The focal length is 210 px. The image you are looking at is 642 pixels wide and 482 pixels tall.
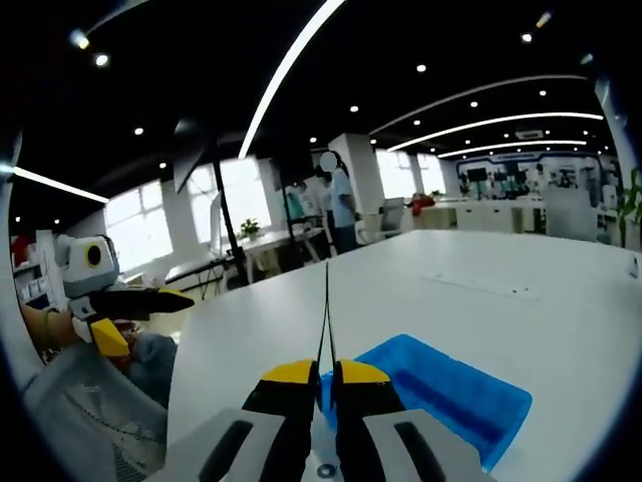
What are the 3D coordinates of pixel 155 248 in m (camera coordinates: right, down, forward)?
(-3.509, -0.199, 3.403)

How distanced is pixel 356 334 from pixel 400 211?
206.1cm

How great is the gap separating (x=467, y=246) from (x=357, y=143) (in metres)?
3.96

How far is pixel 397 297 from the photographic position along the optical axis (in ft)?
1.36

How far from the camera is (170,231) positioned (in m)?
3.56

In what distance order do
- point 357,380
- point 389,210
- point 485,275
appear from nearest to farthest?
point 357,380, point 485,275, point 389,210

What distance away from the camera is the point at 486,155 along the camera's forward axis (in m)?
4.11

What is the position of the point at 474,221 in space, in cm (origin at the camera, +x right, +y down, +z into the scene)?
(182.3, -44.3, 206.3)

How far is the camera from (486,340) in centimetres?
21.2

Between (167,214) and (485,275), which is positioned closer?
(485,275)

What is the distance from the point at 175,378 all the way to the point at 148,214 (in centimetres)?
466.9

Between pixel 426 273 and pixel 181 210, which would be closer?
pixel 426 273

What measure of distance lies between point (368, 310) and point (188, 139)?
966mm

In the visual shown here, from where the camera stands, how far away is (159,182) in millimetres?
3277

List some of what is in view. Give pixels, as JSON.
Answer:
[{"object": "thin metal tweezers", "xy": [326, 311]}]

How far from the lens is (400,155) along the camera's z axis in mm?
5125

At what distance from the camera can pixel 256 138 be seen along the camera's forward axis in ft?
11.50

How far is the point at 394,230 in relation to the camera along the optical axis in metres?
2.15
